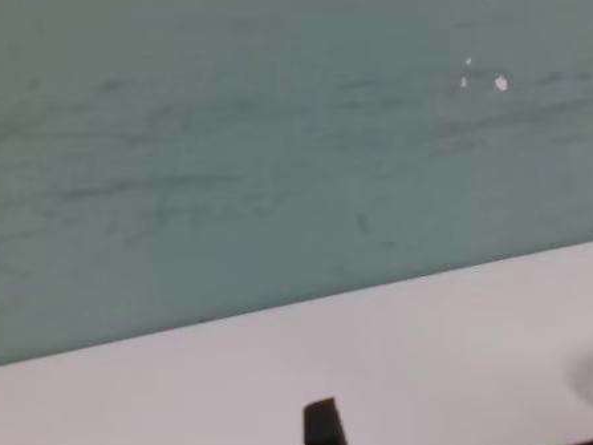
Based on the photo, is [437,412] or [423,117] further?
[423,117]

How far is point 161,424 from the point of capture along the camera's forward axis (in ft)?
1.352

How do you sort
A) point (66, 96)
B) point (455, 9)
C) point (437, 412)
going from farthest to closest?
1. point (455, 9)
2. point (66, 96)
3. point (437, 412)

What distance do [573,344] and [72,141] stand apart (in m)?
0.315

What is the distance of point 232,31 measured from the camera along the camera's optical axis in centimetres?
49.2

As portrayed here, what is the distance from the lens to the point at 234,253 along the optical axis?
1.738ft

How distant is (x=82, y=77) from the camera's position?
0.482 m

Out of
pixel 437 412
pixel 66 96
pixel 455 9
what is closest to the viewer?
pixel 437 412

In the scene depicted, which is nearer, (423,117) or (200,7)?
(200,7)

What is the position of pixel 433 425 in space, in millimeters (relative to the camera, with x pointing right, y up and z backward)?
(64, -95, -372)

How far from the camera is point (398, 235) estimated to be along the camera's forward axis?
550mm

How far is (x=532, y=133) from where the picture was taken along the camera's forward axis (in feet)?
1.800

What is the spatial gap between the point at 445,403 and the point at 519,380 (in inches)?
1.65

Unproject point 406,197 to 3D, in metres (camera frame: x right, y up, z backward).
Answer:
(0.075, 0.017, -0.543)

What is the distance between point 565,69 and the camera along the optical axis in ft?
1.776

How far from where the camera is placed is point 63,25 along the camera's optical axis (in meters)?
0.473

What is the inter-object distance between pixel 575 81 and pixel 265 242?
0.779 feet

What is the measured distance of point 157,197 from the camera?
510mm

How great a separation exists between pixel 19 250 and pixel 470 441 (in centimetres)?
30.1

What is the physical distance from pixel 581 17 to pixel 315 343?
0.920 feet

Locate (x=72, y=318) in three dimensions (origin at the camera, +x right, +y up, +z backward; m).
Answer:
(-0.145, -0.062, -0.520)

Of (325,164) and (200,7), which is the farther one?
(325,164)

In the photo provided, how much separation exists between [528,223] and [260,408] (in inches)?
10.18
